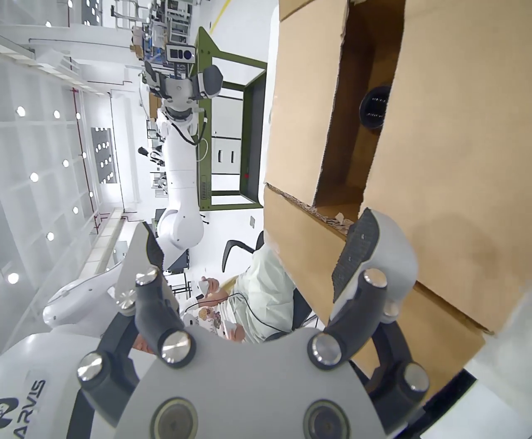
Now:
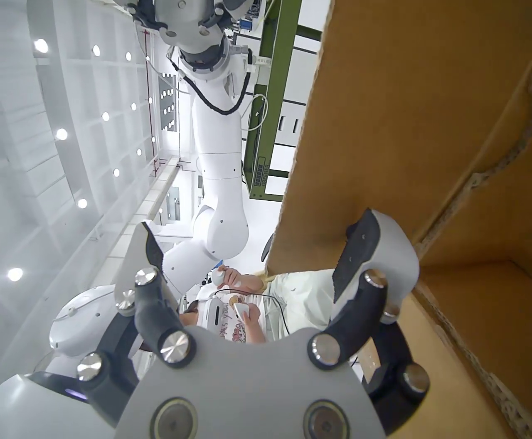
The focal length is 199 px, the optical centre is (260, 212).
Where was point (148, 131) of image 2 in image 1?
[84, 187]
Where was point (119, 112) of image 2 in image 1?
[49, 171]
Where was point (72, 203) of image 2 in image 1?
[1, 279]
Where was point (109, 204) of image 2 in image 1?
[45, 273]
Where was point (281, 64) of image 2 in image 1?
[205, 107]
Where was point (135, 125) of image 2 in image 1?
[68, 182]
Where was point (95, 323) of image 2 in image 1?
[85, 296]
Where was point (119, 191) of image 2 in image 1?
[56, 256]
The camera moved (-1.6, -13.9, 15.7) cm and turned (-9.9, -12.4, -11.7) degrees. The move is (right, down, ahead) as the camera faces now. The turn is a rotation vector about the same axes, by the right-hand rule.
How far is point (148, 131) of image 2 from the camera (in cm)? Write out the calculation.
In image 1: (84, 187)
Lens distortion: too large to triangulate
Depth by eye ~ 666.4 cm
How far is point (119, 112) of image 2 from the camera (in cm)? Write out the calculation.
In image 1: (49, 171)
Lens distortion: too large to triangulate
Depth by eye ~ 529.0 cm
